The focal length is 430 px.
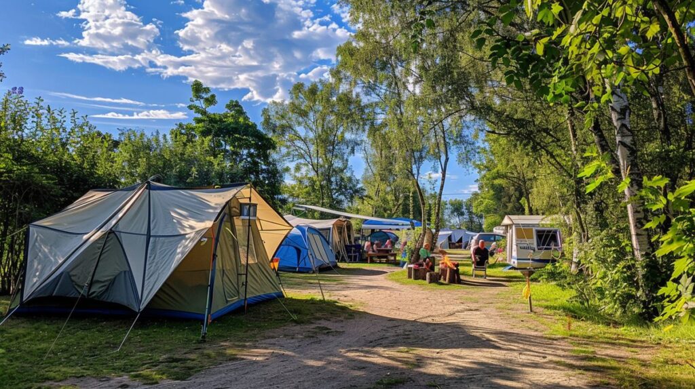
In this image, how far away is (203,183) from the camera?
16953 millimetres

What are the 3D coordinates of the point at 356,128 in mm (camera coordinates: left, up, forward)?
(-471, 3401, 21984)

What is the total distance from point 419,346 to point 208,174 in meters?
13.7

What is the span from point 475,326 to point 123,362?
16.0ft

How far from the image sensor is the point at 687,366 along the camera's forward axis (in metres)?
4.25

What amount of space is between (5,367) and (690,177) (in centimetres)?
1011

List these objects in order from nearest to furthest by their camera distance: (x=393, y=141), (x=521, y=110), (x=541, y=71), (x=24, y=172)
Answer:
(x=541, y=71), (x=24, y=172), (x=521, y=110), (x=393, y=141)

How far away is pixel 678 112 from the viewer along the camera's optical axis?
331 inches

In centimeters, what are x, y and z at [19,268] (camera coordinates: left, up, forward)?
(669, -152, 873)

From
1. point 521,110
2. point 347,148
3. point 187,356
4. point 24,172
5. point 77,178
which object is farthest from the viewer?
point 347,148

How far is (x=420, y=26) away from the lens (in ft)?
14.6

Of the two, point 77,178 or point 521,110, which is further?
point 521,110

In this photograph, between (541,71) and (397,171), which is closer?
(541,71)

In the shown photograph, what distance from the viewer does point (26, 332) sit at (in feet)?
19.9

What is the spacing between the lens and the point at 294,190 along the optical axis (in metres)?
35.4

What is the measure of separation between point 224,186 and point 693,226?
6.52 m

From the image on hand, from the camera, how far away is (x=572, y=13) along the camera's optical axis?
3.01 metres

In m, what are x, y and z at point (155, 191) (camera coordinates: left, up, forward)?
(3.30, 0.05, 7.36)

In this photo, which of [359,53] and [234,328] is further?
[359,53]

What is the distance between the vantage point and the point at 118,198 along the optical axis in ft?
24.8

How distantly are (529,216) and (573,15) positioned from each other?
16008 mm

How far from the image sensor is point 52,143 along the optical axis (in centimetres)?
979

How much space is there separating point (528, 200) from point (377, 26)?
62.0ft
